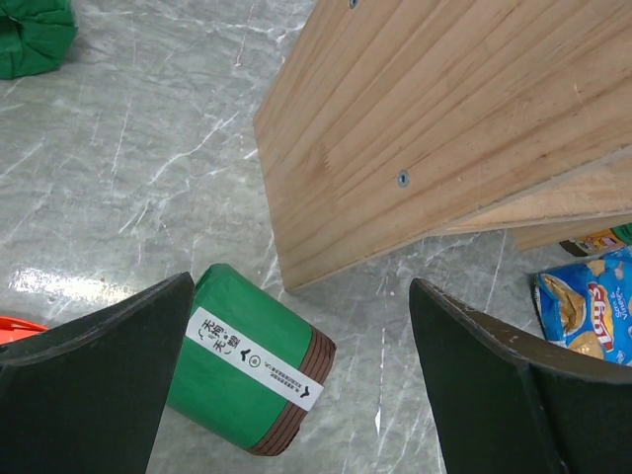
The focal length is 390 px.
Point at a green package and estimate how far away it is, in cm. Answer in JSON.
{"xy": [215, 392], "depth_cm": 25.0}
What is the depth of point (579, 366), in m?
0.066
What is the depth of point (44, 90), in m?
0.353
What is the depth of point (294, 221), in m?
0.367
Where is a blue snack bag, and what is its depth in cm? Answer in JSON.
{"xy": [583, 298], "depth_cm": 53.2}
